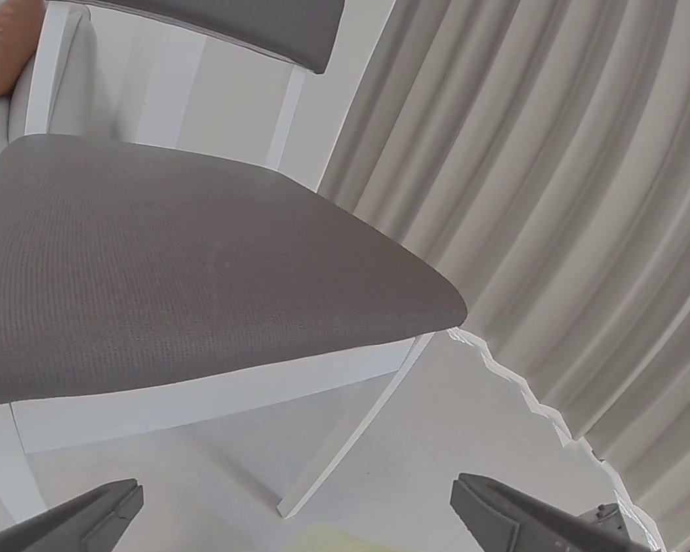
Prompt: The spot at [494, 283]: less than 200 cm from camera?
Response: yes

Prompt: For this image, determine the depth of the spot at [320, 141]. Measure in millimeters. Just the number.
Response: 1985

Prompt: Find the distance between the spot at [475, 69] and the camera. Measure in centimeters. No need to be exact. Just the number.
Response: 146

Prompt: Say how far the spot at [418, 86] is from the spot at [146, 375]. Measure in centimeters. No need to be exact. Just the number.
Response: 192

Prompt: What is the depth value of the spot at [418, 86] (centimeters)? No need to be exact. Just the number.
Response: 167

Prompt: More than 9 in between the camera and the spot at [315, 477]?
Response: yes

